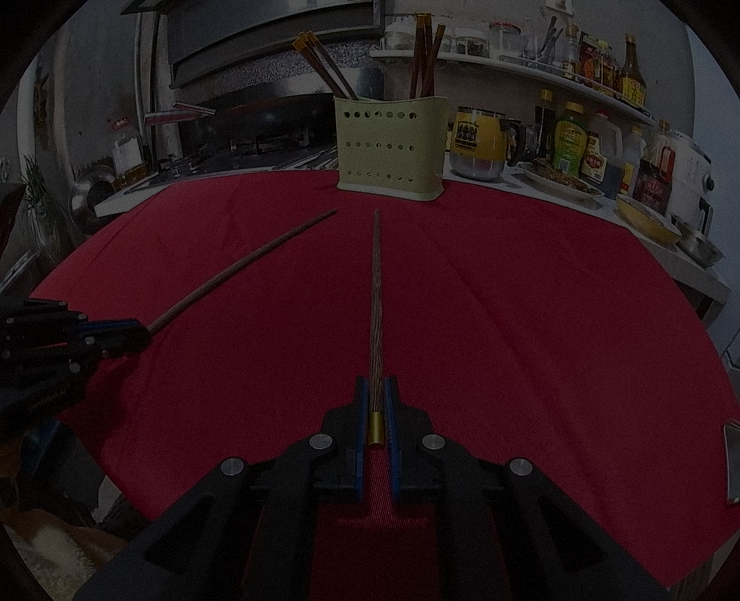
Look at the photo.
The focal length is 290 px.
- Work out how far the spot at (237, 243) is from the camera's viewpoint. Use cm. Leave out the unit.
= 25.0
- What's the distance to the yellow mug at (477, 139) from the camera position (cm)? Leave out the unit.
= 38.4
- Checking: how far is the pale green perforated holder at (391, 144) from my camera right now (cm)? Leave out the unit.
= 29.6
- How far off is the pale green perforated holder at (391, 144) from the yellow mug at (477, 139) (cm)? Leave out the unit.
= 19.5
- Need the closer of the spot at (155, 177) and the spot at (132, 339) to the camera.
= spot at (132, 339)
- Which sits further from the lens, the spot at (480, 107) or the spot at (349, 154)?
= spot at (480, 107)
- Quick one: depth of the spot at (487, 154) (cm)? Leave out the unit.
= 39.7
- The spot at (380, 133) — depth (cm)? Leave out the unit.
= 29.1
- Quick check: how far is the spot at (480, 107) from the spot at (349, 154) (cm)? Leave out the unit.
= 58.3
